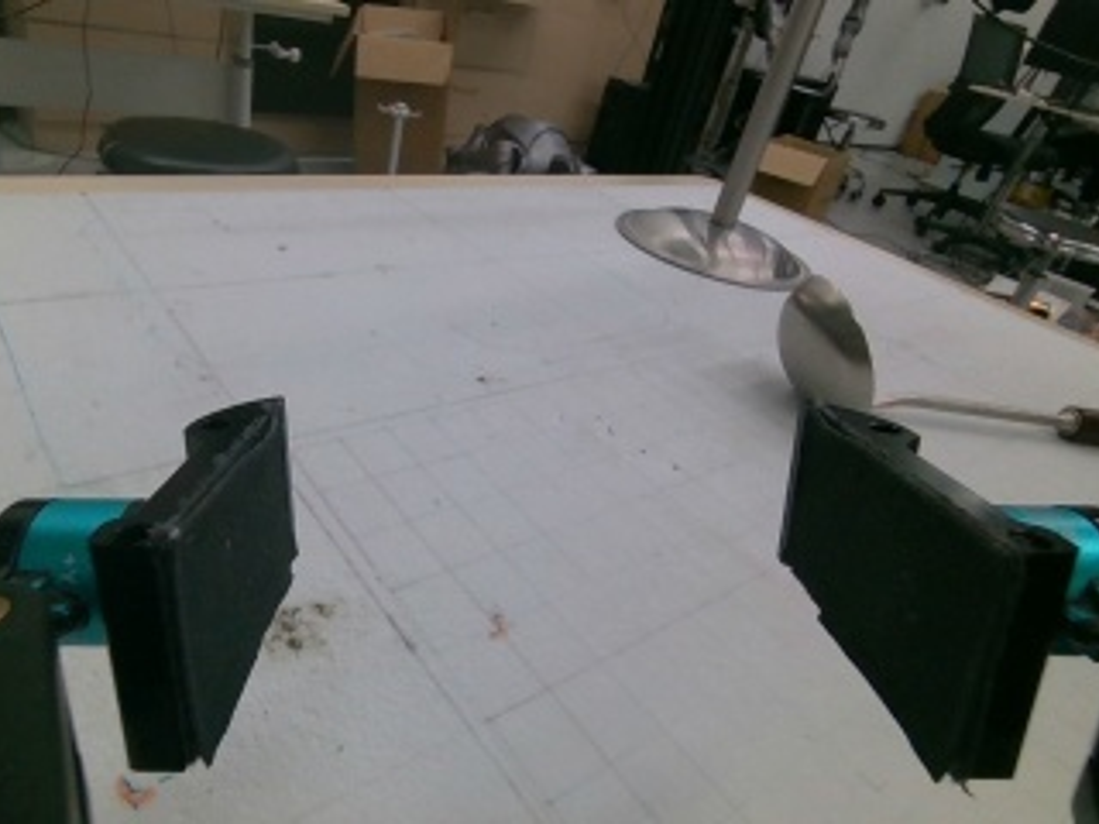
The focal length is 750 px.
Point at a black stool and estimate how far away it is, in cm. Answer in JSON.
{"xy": [145, 145], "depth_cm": 118.1}
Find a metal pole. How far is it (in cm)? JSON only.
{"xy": [757, 132], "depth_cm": 51.7}
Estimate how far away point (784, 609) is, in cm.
23.9
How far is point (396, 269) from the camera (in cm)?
41.3
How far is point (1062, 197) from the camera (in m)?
3.427
